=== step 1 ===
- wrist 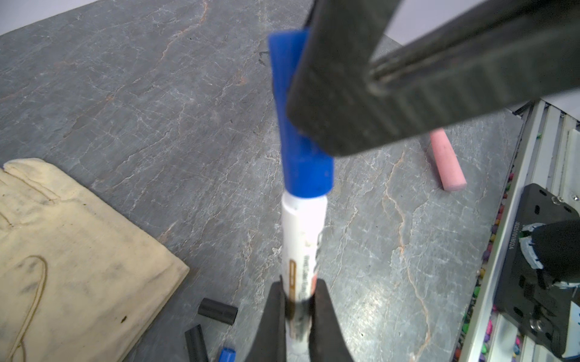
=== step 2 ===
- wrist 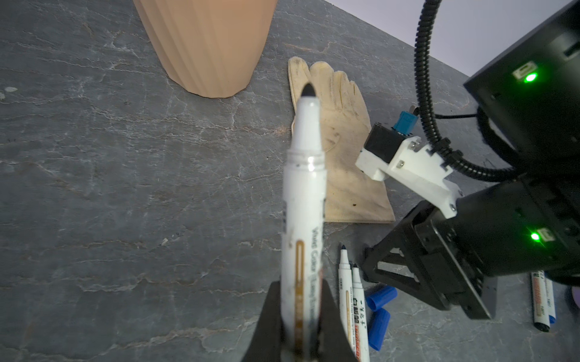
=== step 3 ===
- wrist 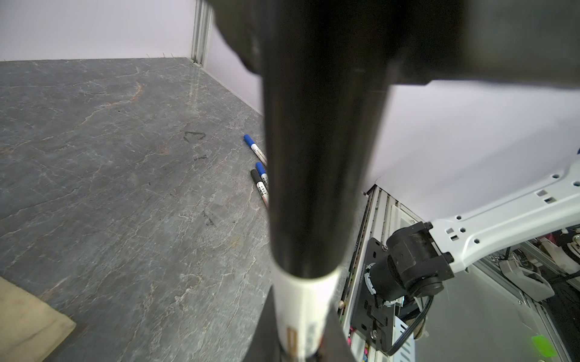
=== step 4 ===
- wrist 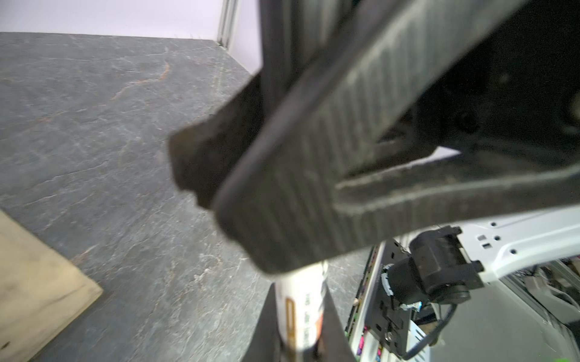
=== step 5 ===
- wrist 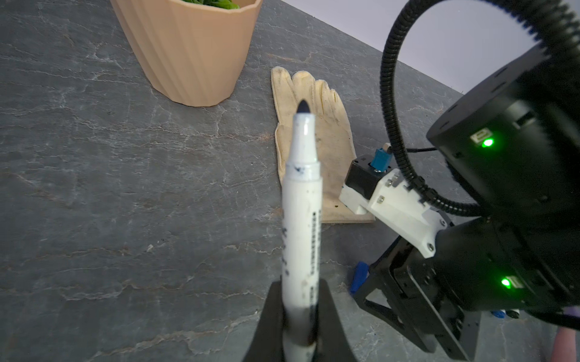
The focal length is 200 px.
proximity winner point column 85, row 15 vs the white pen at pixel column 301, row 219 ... white pen at pixel column 301, row 219
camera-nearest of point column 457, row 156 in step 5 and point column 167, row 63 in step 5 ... point column 457, row 156 in step 5
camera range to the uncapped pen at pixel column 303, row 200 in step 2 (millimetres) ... 56
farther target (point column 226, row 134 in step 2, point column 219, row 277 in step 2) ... point column 226, row 134 in step 2
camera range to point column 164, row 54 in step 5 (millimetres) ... 184
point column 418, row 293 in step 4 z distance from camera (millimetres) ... 312
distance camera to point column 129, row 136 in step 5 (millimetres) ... 215
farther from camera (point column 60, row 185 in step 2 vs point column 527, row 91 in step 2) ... point column 60, row 185 in step 2
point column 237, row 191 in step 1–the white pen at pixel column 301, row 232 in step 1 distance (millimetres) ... 199
